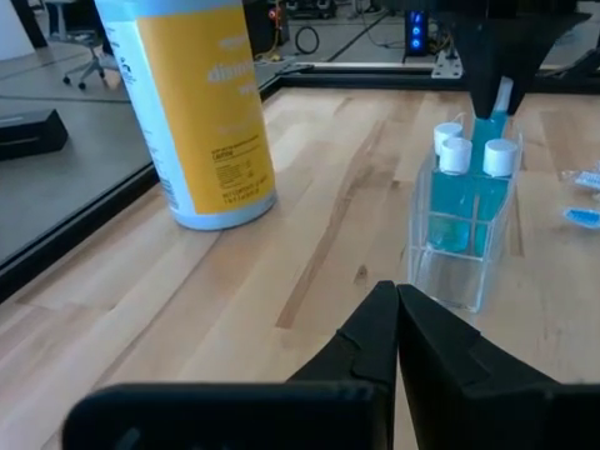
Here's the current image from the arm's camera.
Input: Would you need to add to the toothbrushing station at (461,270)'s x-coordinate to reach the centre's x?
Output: No.
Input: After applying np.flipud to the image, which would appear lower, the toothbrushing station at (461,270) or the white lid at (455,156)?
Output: The white lid.
